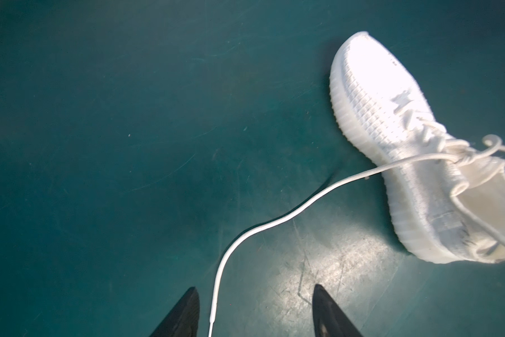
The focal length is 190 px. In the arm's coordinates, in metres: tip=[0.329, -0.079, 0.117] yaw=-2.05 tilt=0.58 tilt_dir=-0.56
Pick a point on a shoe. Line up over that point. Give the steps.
Shoe: at (459, 208)
Spot straight below the gripper: (246, 246)
Gap right in the picture ≈ 0.164 m
Gap up in the picture ≈ 0.037 m
Picture right, in the arm's axes = (cos(yaw), sin(yaw)) = (cos(-2.05), sin(-2.05)) = (-0.461, -0.887)
Picture up, in the arm's axes = (-sin(yaw), cos(yaw)) = (0.887, -0.461)
Move = gap right × picture right + gap up × picture up = 0.164 × (-0.461, -0.887) + 0.037 × (0.887, -0.461) = (-0.043, -0.163) m
Goal = tip + move = (0.329, -0.079) + (-0.043, -0.163) = (0.286, -0.242) m
Length of the move = √((-0.043)² + (-0.163)²) = 0.169 m
Lined up before the move (within 0.02 m)? 0.169 ≥ 0.02, so no
